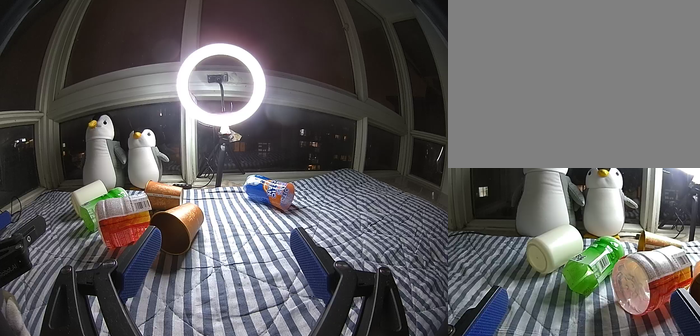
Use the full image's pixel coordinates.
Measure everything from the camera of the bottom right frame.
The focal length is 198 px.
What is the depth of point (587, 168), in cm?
63.2
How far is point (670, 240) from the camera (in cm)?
39.0
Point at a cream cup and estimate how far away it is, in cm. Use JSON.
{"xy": [553, 247], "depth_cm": 34.6}
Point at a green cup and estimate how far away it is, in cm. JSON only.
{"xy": [593, 266], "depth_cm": 28.6}
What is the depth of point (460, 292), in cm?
26.7
